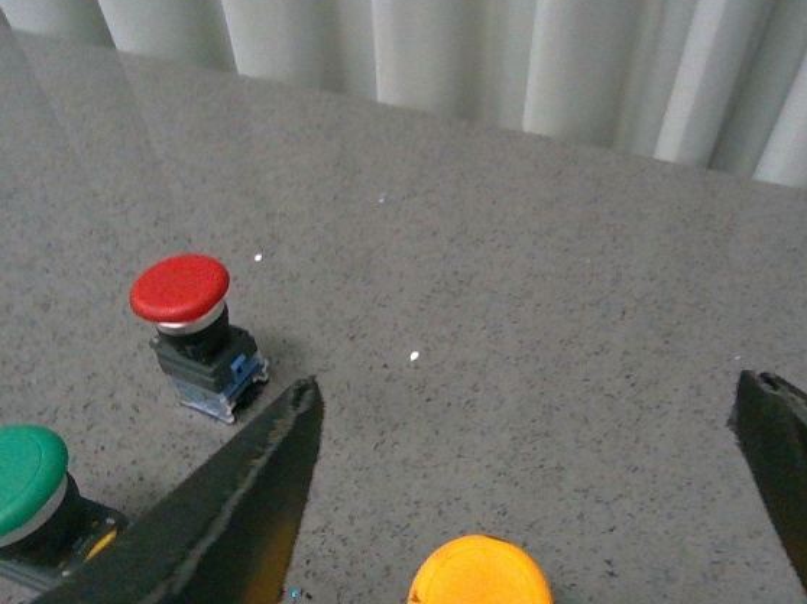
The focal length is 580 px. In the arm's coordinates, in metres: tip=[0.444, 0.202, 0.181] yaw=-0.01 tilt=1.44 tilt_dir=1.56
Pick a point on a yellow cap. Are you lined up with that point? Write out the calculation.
Yellow cap: pixel (477, 574)
Going straight down, the gripper lands at: (491, 597)
Gap right in the image: about -0.003 m
Gap up in the image: about 0.006 m
Image right, in the arm's axes = (cos(yaw), sin(yaw)) = (cos(-0.01), sin(-0.01)) = (1.000, -0.010)
Image up, in the arm's axes = (-sin(yaw), cos(yaw)) = (0.010, 1.000)
Move = gap right * image right + gap up * image up = -0.003 * (1.000, -0.010) + 0.006 * (0.010, 1.000) = (-0.003, 0.006) m
New position = tip + move = (0.444, 0.202) + (-0.003, 0.006) = (0.441, 0.208) m
Length of the move = sqrt((-0.003)^2 + 0.006^2) = 0.007 m
Lined up (within 0.02 m)? 0.007 < 0.02, so yes
